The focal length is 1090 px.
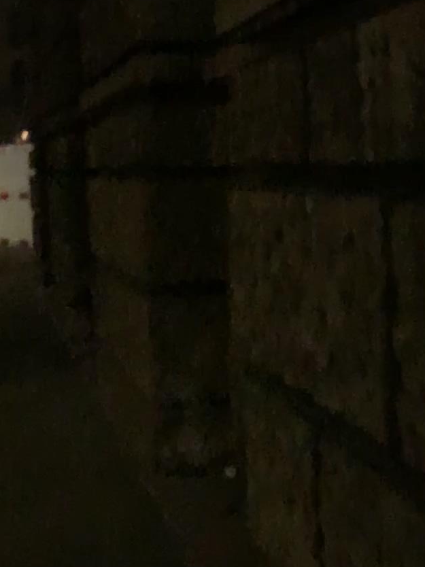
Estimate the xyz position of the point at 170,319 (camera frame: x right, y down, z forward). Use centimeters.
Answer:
(-19, 16, 480)

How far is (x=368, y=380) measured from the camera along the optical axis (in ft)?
6.71

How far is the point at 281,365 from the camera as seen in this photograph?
262 cm

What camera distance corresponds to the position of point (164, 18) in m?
4.49

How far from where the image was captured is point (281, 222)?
2.60m

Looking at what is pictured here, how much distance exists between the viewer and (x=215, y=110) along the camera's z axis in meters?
4.33

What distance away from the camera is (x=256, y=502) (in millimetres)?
2861

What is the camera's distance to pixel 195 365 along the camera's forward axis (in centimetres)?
481

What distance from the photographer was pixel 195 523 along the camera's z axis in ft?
13.2

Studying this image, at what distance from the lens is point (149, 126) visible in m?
4.62
